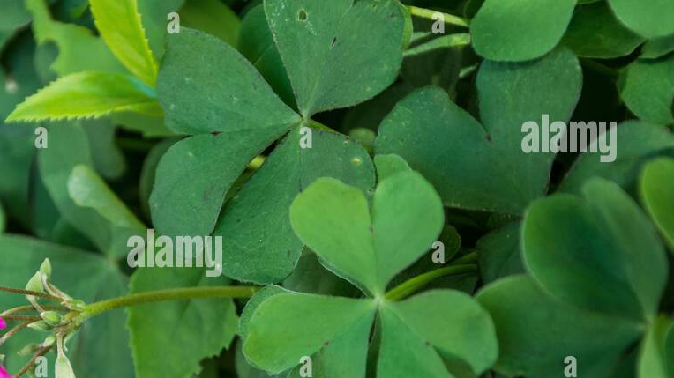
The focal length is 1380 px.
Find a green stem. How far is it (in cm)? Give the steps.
Location: (162, 295)
Endpoints: (75, 314), (256, 285)
Apparent span = √((256 − 75)² + (314 − 285)²) = 183 px
Real span ≈ 2.6 cm
Distance = focal length × real span ÷ apparent span = 1380 × 2.6 ÷ 183 = 19.6 cm
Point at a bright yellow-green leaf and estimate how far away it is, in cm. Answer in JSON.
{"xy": [117, 3], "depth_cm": 20.1}
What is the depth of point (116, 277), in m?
0.229
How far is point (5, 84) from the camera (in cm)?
24.0
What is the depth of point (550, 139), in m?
0.185
